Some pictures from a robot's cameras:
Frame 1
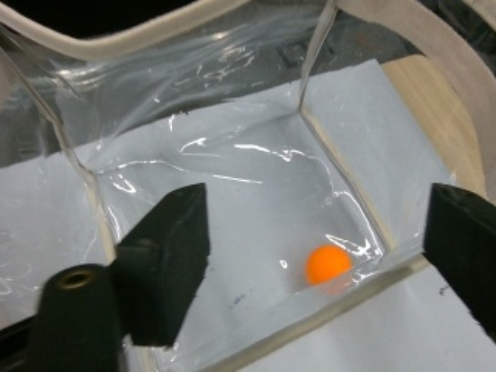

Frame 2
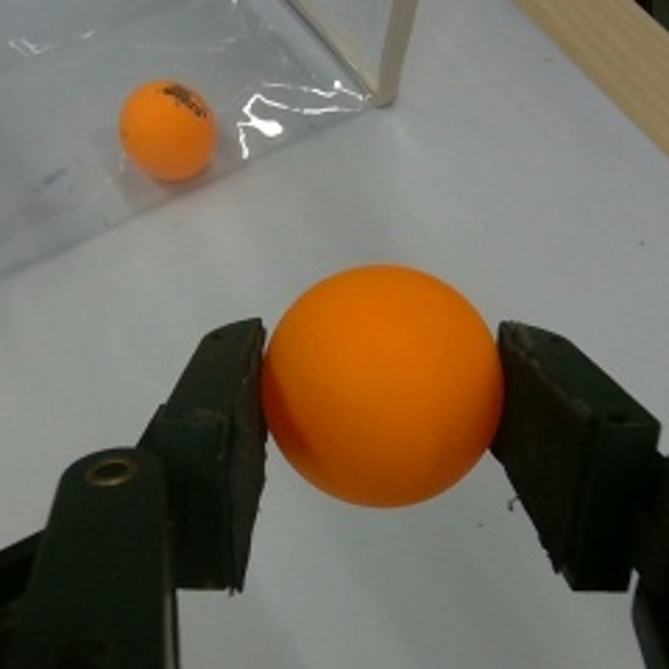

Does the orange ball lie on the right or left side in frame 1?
right
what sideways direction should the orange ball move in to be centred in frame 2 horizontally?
right
